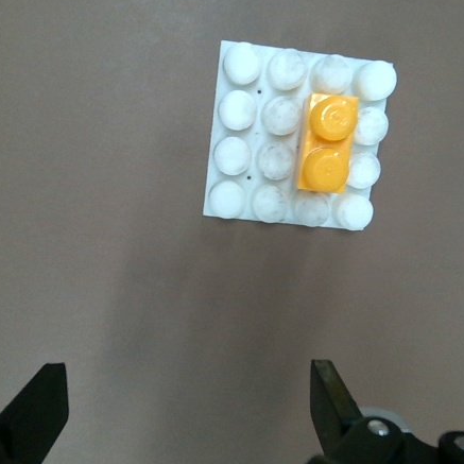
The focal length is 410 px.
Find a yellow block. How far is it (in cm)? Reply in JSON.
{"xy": [332, 113], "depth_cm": 25.0}
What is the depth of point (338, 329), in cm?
34.5
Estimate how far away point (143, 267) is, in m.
0.324
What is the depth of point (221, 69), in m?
0.295
